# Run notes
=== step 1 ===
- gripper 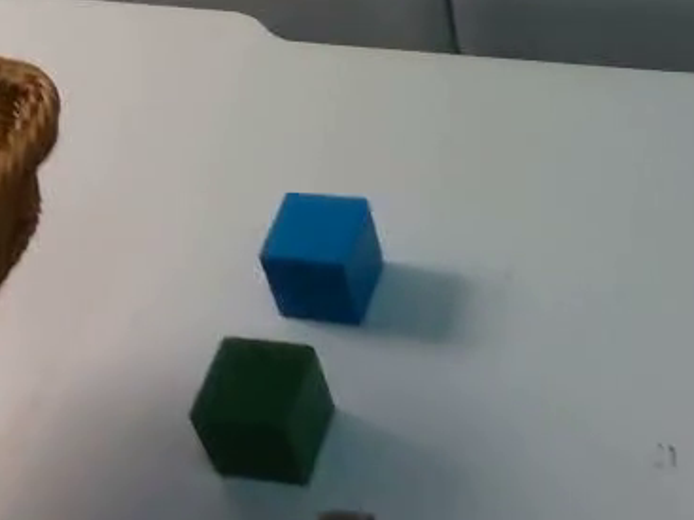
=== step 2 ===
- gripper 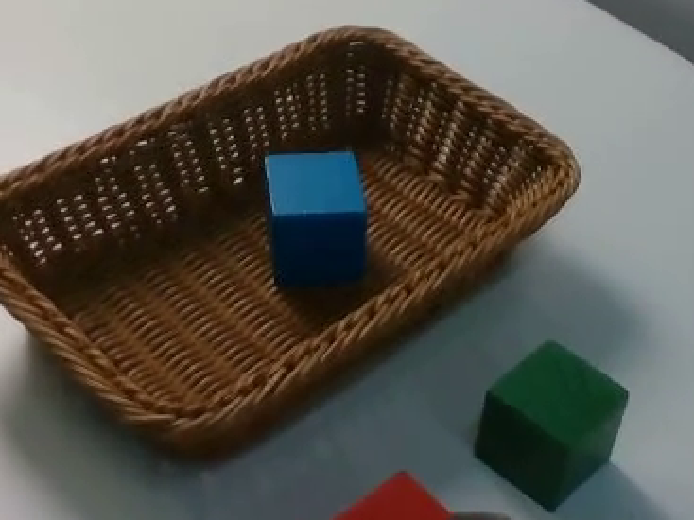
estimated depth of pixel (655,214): 72.4 cm
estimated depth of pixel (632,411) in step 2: 60.0 cm
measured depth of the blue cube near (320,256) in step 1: 62.4 cm
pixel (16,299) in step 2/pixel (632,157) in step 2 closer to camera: pixel (16,299) in step 2
